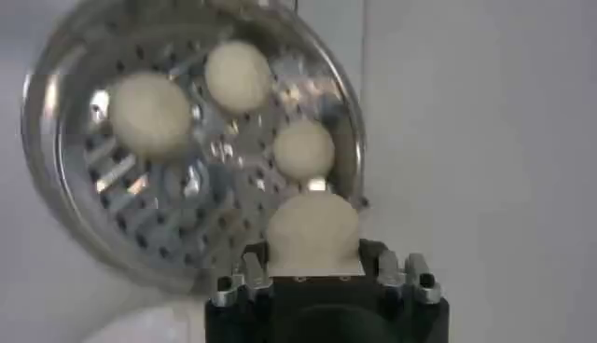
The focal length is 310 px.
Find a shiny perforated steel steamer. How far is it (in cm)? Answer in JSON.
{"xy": [166, 218], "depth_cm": 29.6}
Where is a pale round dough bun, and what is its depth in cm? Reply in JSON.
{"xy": [237, 68], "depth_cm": 30.8}
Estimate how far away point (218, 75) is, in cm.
31.1
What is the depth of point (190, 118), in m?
0.301
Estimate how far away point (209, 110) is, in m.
0.337
